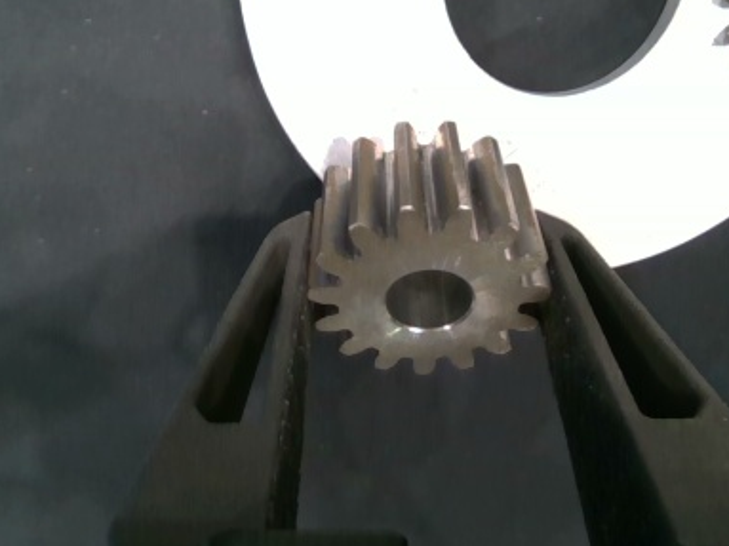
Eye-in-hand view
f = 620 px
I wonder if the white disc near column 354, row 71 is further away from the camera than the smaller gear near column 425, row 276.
yes

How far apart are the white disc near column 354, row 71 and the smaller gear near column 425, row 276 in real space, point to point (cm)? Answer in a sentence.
A straight line from the white disc near column 354, row 71 to the smaller gear near column 425, row 276 would be 5.2cm long.

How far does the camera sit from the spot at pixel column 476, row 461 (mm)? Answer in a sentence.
The spot at pixel column 476, row 461 sits 184mm from the camera.

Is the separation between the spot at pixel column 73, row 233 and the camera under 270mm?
yes

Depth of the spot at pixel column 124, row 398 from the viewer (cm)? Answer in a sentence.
The camera sees the spot at pixel column 124, row 398 at a depth of 18.3cm.

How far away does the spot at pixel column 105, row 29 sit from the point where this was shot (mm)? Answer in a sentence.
The depth of the spot at pixel column 105, row 29 is 143mm.

